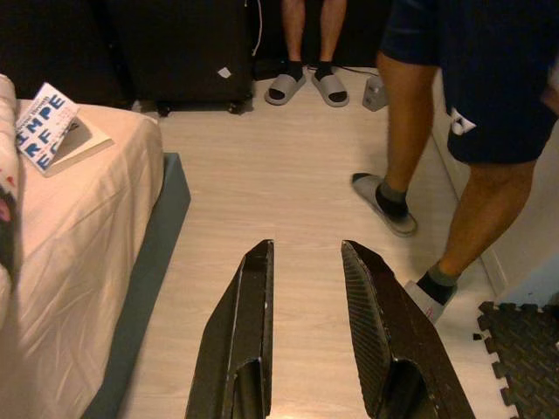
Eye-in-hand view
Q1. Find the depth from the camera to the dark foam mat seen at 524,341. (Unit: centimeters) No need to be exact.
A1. Seen from the camera, the dark foam mat seen at 524,341 lies at a depth of 84 cm.

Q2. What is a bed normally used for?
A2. It is used for sleeping or resting.

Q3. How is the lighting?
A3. Dim, with a warm tint

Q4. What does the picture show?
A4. A bedroom floor with a bed on the left, two people in slippers whose legs are visible, and dark gripper fingers in the foreground.

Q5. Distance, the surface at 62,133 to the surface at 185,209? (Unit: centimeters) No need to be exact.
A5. From the surface at 62,133 to the surface at 185,209 it is 47 cm.

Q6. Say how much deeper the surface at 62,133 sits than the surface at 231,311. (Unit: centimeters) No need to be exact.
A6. Along the optical axis, the surface at 62,133 is offset behind the surface at 231,311 by 62 cm.

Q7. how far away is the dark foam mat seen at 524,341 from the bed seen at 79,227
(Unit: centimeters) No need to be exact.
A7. Measured in 3D, the distance from the bed seen at 79,227 to the dark foam mat seen at 524,341 is 97 cm.

